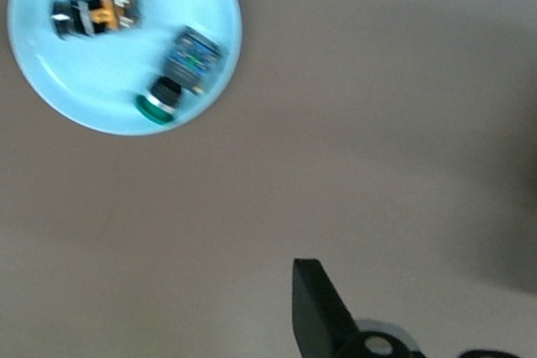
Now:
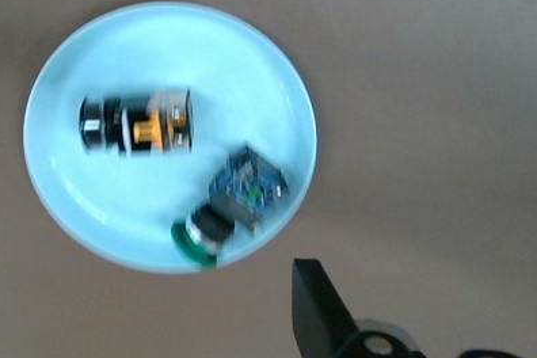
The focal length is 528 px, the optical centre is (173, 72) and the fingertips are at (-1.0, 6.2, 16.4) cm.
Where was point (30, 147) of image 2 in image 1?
[17, 45]
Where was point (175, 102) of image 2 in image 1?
out of view
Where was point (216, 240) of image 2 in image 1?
[171, 104]
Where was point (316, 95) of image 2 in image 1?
out of view
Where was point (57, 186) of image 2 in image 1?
[43, 75]
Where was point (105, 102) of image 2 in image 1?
out of view
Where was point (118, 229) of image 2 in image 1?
[96, 105]
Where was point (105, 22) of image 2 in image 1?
out of view
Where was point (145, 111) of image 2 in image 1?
out of view
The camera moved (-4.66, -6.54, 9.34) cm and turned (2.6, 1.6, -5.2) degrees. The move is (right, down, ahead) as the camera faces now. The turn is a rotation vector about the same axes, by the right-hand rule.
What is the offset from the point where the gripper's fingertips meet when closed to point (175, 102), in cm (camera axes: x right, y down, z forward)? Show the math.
Match in image 1: out of view, so can't triangulate
Estimated depth ≈ 31.6 cm
Right of the camera = (x − centre x) × depth / focal length = (175 − 173) × 31.6 / 528 = 0.1 cm
Down from the camera = (y − centre y) × depth / focal length = (102 − 72) × 31.6 / 528 = 1.8 cm
Offset = (right, down, depth) − fingertips = (0.1, 1.8, 31.6) − (-1.0, 6.2, 16.4) = (1.1, -4.4, 15.2) cm
Between the fingers? no
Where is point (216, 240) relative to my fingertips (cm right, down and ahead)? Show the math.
Match in image 1: (171, 104)
Lens distortion: small
Corrected for the turn = (171, 104) rotated by (-2.6, -1.6, 5.2) degrees = (152, 127)
Parallax in y = 127 − 240 = -113 px
Pixels from centre = 127 − 72 = 55 px
Depth = (focal length × move down − pixels from centre × move ahead) / parallax = (528 × (-6.54) − 55 × 9.34) / (-113) = (-3453.12 − 513.7) / (-113) = -3966.82 / (-113) = 35.1 cm
Right of the camera = (x − centre x) × depth / focal length = (216 − 173) × 35.1 / 528 = 2.9 cm
Down from the camera = (y − centre y) × depth / focal length = (240 − 72) × 35.1 / 528 = 11.2 cm
Offset = (right, down, depth) − fingertips = (2.9, 11.2, 35.1) − (-1.0, 6.2, 16.4) = (3.9, 5.0, 18.7) cm
Between the fingers? no
